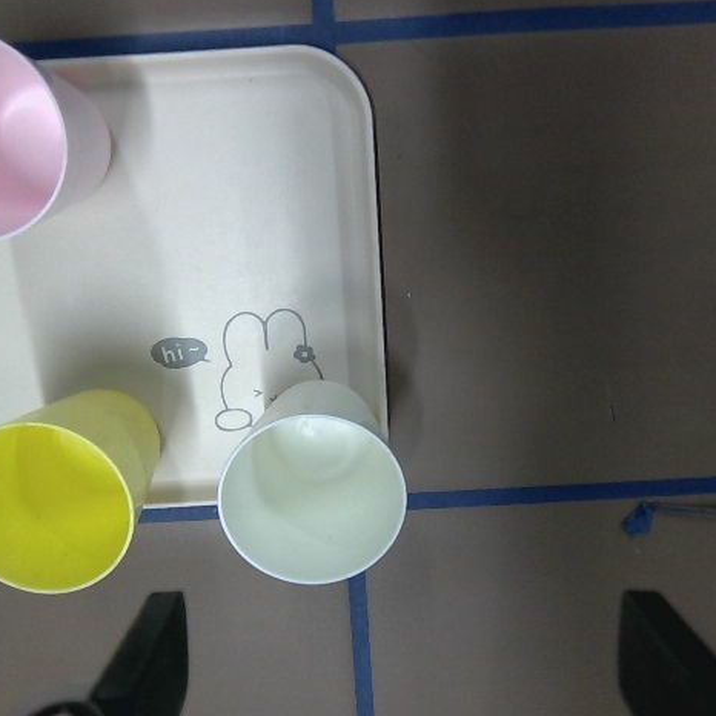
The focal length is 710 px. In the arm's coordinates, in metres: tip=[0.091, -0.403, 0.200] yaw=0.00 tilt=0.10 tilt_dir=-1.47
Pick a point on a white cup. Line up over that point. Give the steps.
White cup: pixel (311, 493)
Going straight down, the gripper lands at: (376, 378)
Gap right in the image ≈ -0.035 m
Gap up in the image ≈ -0.056 m
Image right, in the arm's axes = (cos(yaw), sin(yaw)) = (cos(0.00), sin(0.00)) = (1.000, 0.000)
Image up, in the arm's axes = (-sin(yaw), cos(yaw)) = (0.000, 1.000)
Move = gap right × image right + gap up × image up = -0.035 × (1.000, 0.000) + (-0.056) × (0.000, 1.000) = (-0.035, -0.056) m
Goal = tip + move = (0.091, -0.403) + (-0.035, -0.056) = (0.056, -0.459) m
Length of the move = √((-0.035)² + (-0.056)²) = 0.066 m
Lined up before moving (within 0.02 m)? 0.066 ≥ 0.02, so no
